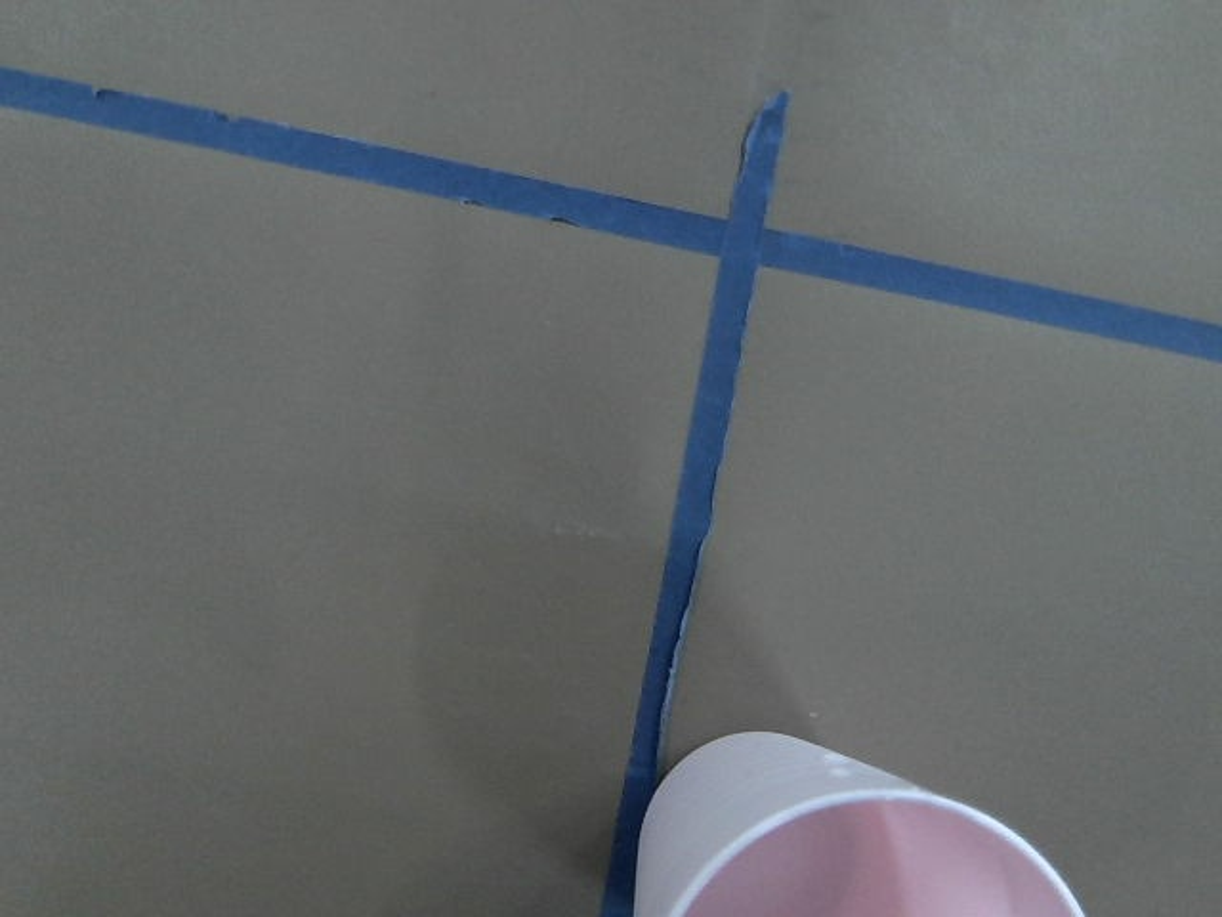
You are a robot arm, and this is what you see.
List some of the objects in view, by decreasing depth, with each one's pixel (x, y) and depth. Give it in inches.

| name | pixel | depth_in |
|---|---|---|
| blue tape | [741, 247] | 8.9 |
| blue tape | [21, 90] | 8.6 |

